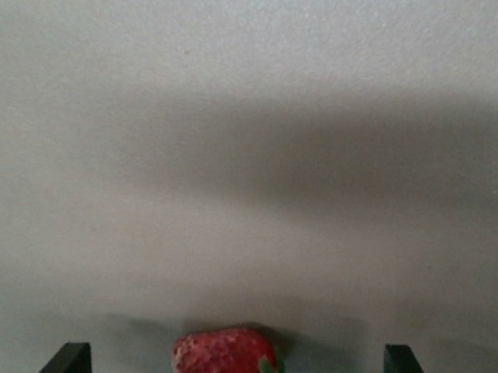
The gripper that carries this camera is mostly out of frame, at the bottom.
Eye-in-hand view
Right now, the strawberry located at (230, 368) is 2.2 cm from the gripper tips.
